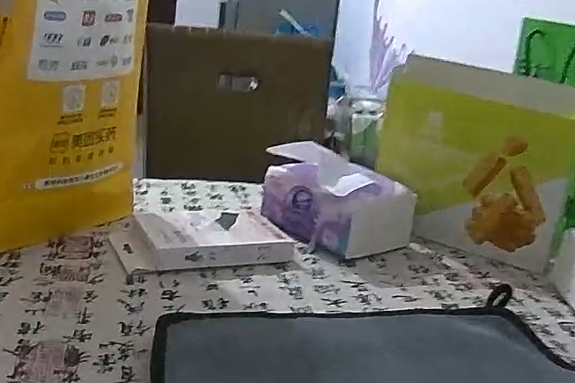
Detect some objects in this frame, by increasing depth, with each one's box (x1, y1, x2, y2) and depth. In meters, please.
1. white book: [109, 210, 295, 273], 0.571 m
2. purple tissue box: [261, 142, 416, 259], 0.626 m
3. brown cardboard box: [144, 26, 332, 183], 1.325 m

